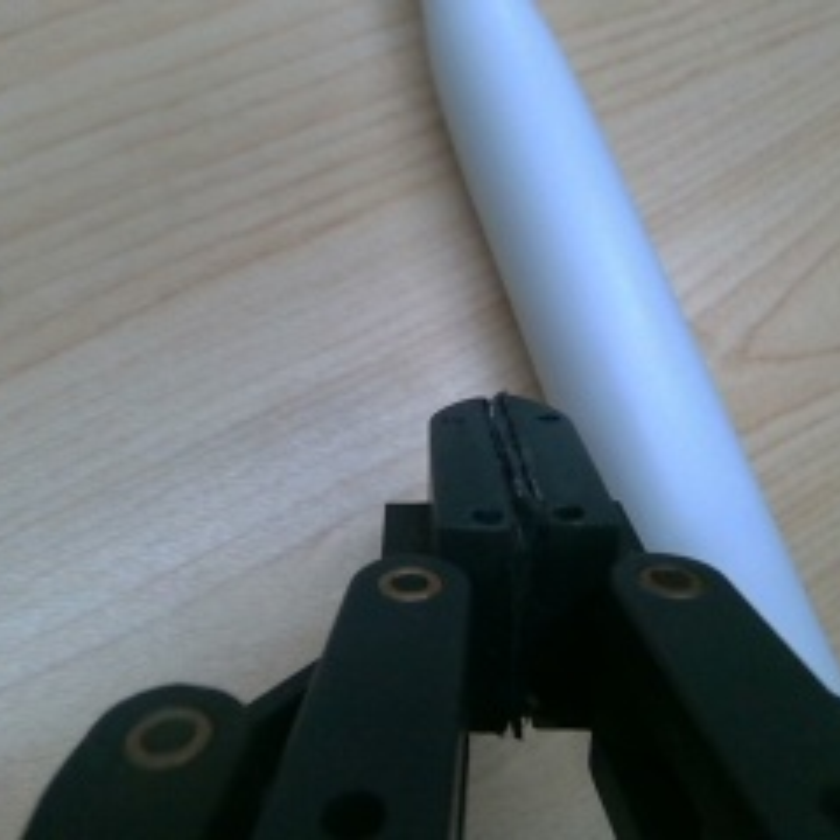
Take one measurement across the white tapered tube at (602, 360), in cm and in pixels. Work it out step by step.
Actual size ≈ 2.4 cm
Edge pixels: (543, 387), (683, 324)
Apparent size = √((683 − 543)² + (387 − 324)²) = 154 px
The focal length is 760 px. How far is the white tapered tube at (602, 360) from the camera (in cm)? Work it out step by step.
Depth = focal length × actual size / apparent size = 760 × 2.4 / 154 = 11.8 cm
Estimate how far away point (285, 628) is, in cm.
11.5
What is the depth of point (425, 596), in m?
0.070
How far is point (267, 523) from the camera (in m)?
0.119
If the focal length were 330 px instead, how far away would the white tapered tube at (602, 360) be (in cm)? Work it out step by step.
Depth = focal length × actual size / apparent size = 330 × 2.4 / 154 = 5.1 cm
